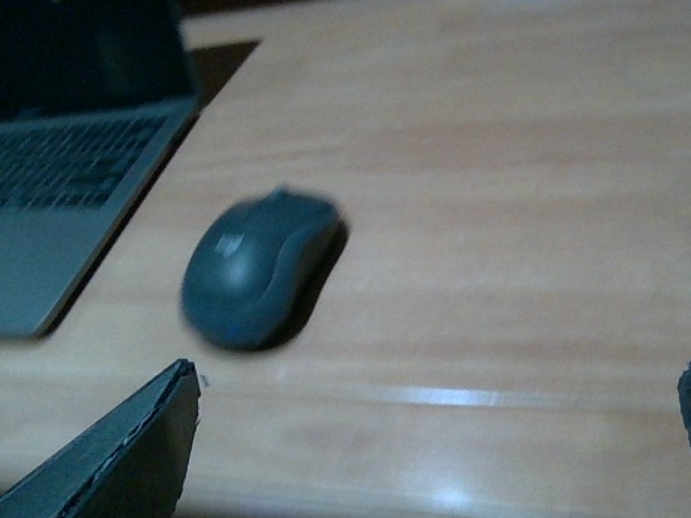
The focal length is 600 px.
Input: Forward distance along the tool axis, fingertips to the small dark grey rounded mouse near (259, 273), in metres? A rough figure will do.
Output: 0.14 metres
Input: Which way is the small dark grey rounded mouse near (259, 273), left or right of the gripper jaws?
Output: Left
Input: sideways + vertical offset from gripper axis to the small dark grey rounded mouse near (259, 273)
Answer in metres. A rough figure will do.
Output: Left 0.06 metres and down 0.07 metres
